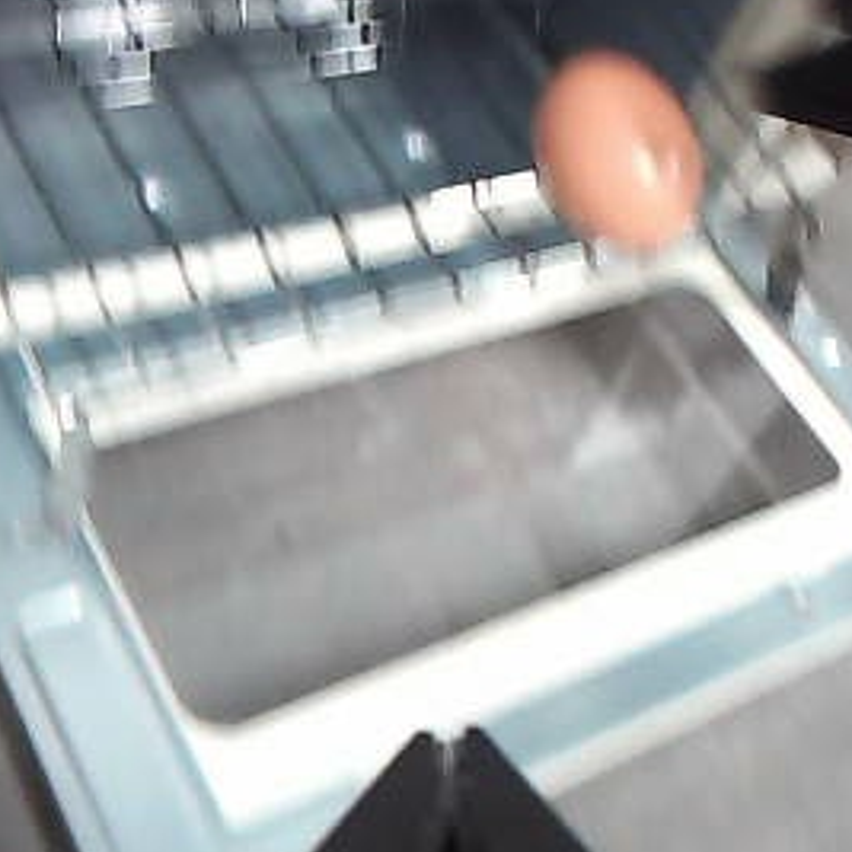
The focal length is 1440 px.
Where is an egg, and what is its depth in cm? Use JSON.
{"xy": [617, 151], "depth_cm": 41.2}
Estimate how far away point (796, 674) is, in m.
0.45
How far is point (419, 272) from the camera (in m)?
0.46
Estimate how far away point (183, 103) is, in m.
0.50
